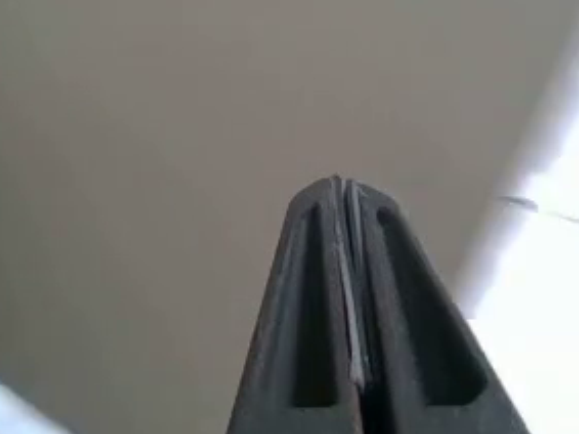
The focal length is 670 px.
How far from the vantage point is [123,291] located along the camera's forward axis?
1.698ft

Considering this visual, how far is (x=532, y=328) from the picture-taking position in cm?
96.2

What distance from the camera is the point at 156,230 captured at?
1.520 ft

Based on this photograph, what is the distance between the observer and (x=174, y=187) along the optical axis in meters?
0.433

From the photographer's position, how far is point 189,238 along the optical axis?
46.1cm

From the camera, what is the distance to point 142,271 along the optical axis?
0.497 m

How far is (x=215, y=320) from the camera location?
1.679ft

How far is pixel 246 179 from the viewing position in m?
0.414
